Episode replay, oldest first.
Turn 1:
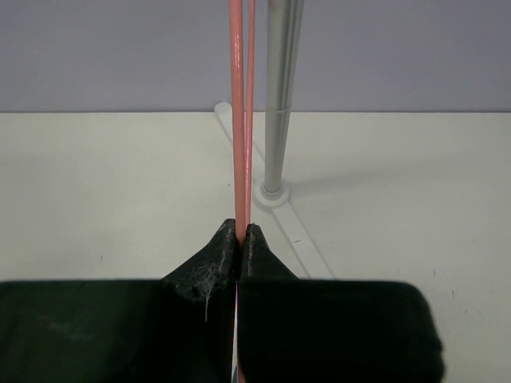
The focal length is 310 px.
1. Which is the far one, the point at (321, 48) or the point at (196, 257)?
point at (321, 48)
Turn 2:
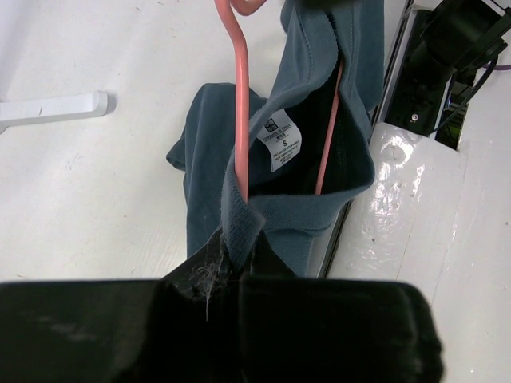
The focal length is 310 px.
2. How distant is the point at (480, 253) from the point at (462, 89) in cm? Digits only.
24.7
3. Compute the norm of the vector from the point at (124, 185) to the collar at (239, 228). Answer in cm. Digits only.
38.9
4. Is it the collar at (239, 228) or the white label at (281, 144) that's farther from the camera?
white label
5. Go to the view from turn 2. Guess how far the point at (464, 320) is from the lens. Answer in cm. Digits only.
42.6
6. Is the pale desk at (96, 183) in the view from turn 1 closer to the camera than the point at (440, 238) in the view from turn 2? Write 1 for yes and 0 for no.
0
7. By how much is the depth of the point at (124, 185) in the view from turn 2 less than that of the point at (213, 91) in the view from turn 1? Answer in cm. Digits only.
7.7
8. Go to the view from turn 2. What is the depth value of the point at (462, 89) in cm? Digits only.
47.7
